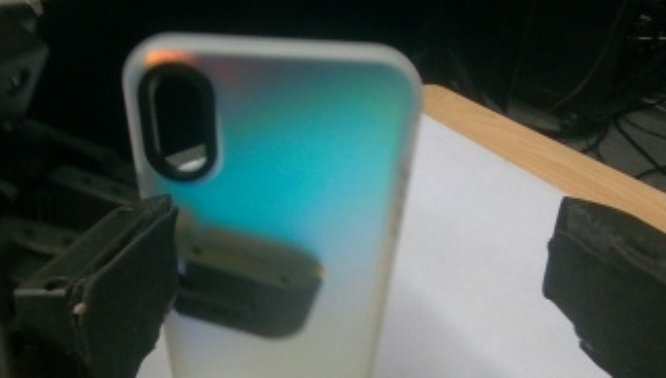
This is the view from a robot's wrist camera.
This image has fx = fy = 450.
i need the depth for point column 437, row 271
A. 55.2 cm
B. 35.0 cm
B.
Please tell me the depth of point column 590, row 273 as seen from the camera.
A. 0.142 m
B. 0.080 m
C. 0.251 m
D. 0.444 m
B.
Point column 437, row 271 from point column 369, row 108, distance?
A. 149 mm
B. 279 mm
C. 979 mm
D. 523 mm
B.
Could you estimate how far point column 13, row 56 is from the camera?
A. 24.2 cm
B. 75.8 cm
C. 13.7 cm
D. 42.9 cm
C.
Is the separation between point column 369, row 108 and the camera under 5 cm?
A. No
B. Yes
A.
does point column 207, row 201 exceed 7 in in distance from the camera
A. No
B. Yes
A.
